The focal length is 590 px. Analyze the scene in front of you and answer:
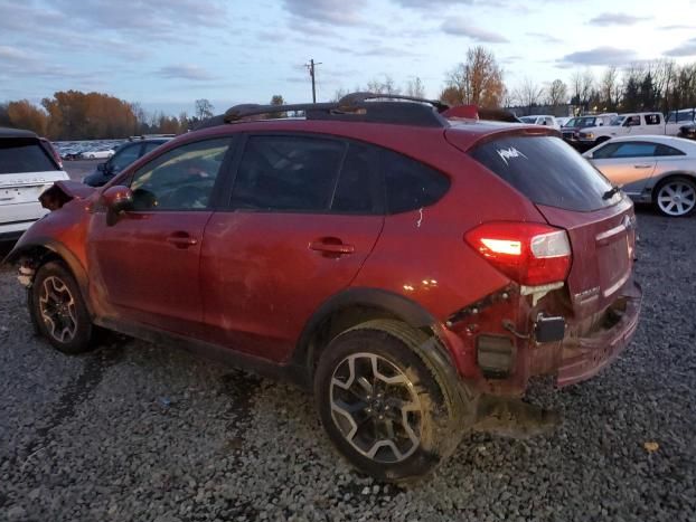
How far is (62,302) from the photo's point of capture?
4462 millimetres

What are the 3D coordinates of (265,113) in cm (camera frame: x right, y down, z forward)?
(-50, -91, 360)

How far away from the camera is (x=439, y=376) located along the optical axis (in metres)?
2.56

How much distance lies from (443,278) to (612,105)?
7159 cm

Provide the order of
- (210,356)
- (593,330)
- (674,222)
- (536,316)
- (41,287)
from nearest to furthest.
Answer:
(536,316), (593,330), (210,356), (41,287), (674,222)

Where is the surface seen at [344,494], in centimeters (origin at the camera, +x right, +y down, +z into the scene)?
(-2, 109, 275)

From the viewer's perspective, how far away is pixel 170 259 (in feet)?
11.6

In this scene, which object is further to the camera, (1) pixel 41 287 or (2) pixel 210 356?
(1) pixel 41 287

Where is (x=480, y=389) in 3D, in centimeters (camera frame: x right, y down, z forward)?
(59, 57, 259)

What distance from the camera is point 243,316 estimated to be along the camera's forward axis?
324 centimetres

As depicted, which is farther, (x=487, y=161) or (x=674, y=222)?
(x=674, y=222)

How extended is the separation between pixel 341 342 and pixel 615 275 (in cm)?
143

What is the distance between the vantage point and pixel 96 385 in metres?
3.97

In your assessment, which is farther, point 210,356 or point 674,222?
point 674,222

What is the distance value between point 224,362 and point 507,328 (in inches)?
68.5

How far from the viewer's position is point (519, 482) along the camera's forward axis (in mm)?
2787

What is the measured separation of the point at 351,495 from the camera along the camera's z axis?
9.00 feet

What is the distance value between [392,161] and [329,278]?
638 mm

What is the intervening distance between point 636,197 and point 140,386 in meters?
9.74

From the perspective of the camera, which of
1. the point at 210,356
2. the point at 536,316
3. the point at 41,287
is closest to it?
the point at 536,316

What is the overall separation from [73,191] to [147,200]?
99cm

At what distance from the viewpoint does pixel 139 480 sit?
9.46 feet

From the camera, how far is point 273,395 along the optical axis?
3.77 metres
